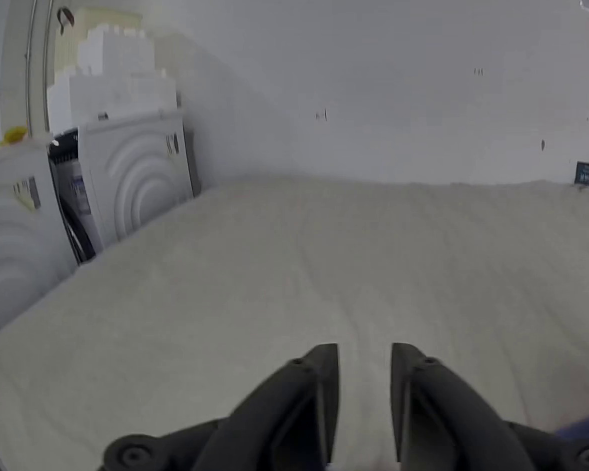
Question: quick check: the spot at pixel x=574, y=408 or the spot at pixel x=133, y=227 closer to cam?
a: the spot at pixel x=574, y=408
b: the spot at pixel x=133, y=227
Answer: a: the spot at pixel x=574, y=408

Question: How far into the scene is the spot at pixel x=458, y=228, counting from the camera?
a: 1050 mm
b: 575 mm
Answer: b: 575 mm

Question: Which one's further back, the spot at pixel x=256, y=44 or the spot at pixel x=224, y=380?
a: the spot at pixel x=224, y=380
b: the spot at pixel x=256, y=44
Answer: b: the spot at pixel x=256, y=44

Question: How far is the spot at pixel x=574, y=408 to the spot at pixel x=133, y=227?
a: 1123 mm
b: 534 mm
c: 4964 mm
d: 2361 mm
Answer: a: 1123 mm

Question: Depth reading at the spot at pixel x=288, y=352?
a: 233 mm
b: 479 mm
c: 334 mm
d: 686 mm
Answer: c: 334 mm

